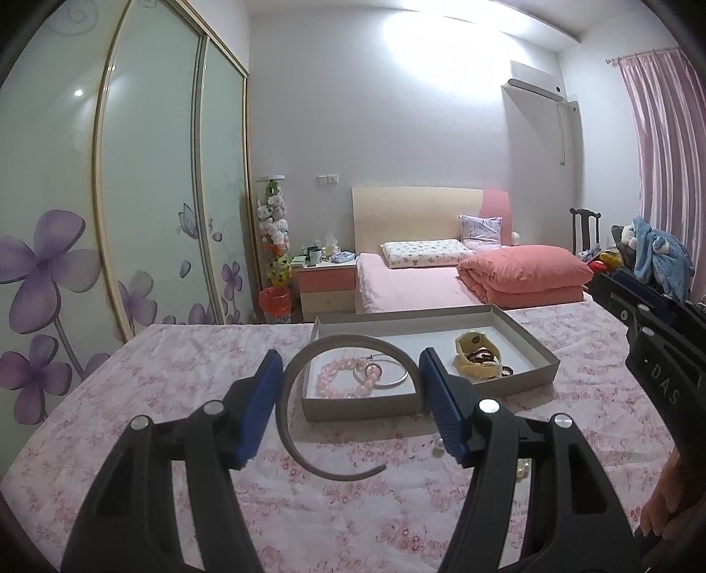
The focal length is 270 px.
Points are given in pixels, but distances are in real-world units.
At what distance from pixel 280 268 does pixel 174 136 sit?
129.6 cm

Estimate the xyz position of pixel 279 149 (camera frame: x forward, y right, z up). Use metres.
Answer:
(2.024, -0.615, 1.172)

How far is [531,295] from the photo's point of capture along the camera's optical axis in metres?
1.131

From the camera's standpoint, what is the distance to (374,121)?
6.491 ft

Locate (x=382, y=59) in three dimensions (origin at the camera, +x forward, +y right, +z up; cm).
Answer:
(177.5, 27.2, 204.2)

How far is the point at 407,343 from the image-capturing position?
1.360ft

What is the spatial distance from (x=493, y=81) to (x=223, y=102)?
2455mm

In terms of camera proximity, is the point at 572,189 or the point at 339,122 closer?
the point at 339,122

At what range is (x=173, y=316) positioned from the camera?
1089 millimetres

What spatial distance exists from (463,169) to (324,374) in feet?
7.775

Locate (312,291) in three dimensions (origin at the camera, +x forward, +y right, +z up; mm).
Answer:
(2058, -306, -25)

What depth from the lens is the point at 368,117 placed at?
6.443ft

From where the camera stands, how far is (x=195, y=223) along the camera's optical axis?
4.322ft

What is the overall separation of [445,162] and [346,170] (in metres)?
0.875

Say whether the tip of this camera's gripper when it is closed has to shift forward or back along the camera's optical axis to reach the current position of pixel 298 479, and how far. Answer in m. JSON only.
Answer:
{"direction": "forward", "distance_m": 0.065}

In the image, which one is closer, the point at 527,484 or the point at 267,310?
the point at 527,484

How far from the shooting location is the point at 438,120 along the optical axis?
1.976m

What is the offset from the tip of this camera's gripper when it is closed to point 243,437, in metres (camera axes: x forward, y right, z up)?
(-0.066, -0.031, -0.008)

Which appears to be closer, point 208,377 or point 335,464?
point 335,464

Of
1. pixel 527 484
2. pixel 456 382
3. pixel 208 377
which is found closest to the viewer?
pixel 456 382

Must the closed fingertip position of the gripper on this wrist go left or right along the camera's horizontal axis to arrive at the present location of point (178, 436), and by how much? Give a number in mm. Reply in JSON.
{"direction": "left", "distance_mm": 50}

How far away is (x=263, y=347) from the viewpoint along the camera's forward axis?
0.419m

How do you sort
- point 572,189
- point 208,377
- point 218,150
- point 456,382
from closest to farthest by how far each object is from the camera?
point 456,382, point 208,377, point 218,150, point 572,189

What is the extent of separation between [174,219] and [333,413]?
1.297 metres

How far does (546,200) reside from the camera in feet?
7.221

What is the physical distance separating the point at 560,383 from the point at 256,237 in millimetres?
2267

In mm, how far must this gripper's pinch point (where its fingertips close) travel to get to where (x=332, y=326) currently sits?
319
